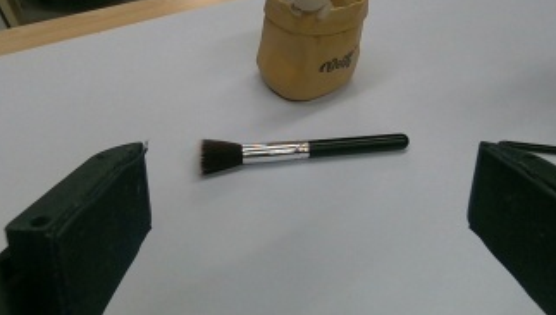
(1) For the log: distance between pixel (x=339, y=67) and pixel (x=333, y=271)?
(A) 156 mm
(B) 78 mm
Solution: (A)
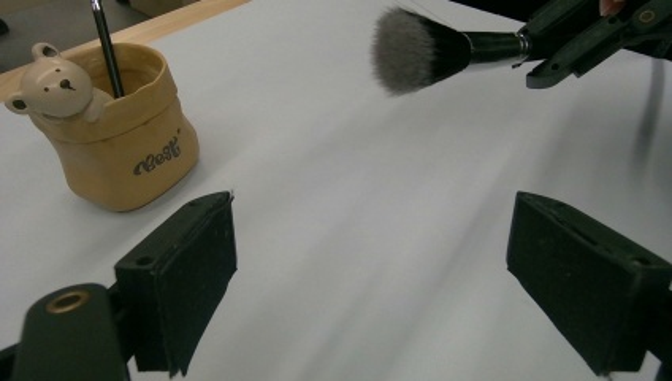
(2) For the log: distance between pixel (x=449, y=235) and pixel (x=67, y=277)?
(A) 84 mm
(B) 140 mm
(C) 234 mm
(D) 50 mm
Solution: (C)
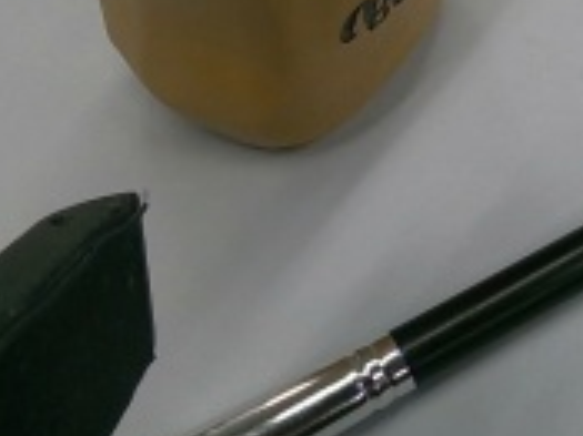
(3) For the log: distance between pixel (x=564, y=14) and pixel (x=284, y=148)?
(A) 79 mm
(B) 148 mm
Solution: (A)
